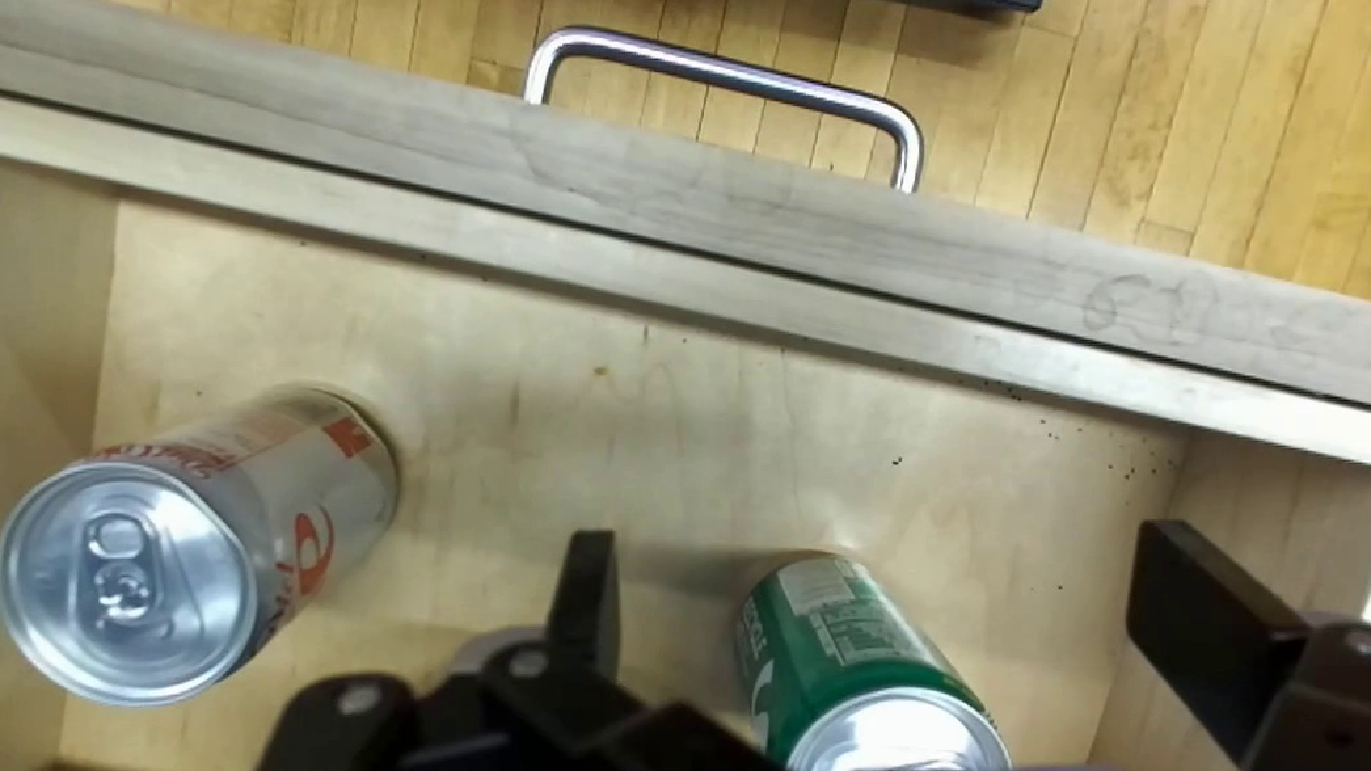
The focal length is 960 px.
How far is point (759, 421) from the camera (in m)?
0.299
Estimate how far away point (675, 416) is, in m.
0.298
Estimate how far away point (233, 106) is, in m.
0.184
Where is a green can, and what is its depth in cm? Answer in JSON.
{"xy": [864, 704], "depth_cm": 20.7}
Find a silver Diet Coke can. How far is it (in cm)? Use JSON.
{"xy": [182, 536], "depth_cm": 20.0}
